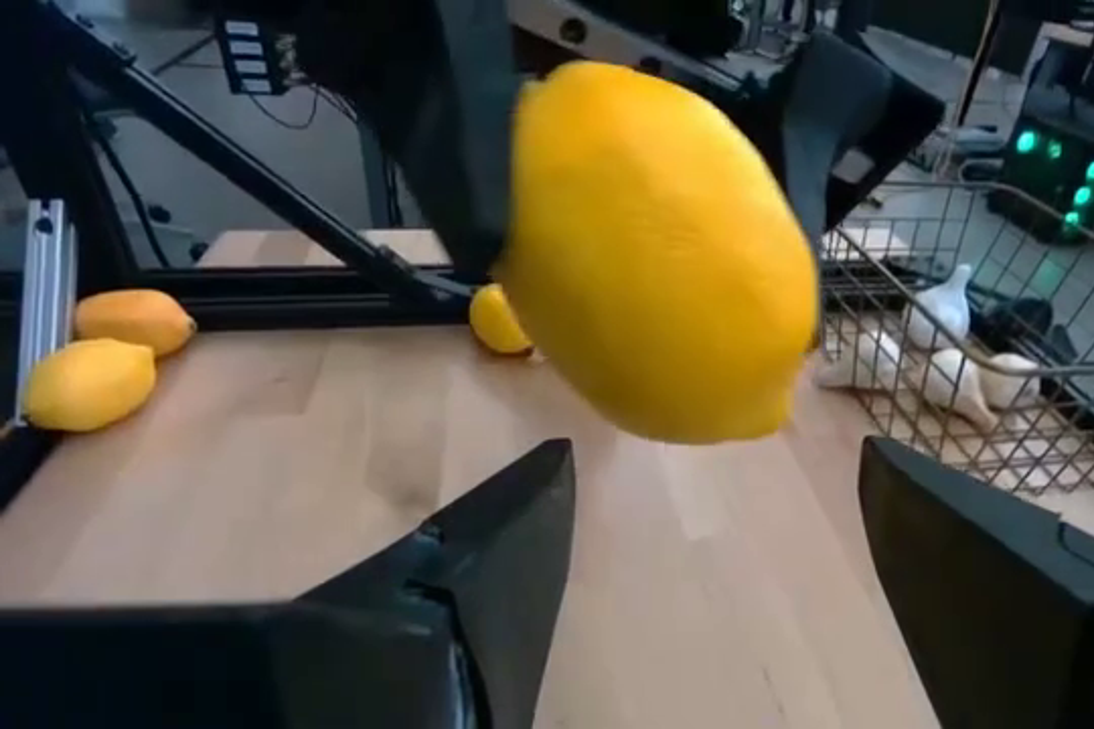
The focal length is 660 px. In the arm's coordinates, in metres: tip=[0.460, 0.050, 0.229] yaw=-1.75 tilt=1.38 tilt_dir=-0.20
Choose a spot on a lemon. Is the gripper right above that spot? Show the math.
Lemon: at (659, 256)
Where the gripper would land: (711, 475)
Offset right in the image ≈ -0.012 m
Offset up in the image ≈ -0.001 m
Image right, in the arm's axes = (cos(yaw), sin(yaw)) = (cos(-1.75), sin(-1.75)) = (-0.178, -0.984)
Image up, in the arm's axes = (-sin(yaw), cos(yaw)) = (0.984, -0.178)
Move = offset right × image right + offset up × image up = -0.012 × (-0.178, -0.984) + (-0.001) × (0.984, -0.178) = (0.001, 0.012) m
Goal = tip + move = (0.460, 0.050) + (0.001, 0.012) = (0.461, 0.062) m
Distance to move = √(0.001² + 0.012²) = 0.012 m
Lined up (within 0.02 m)? 0.012 < 0.02, so yes
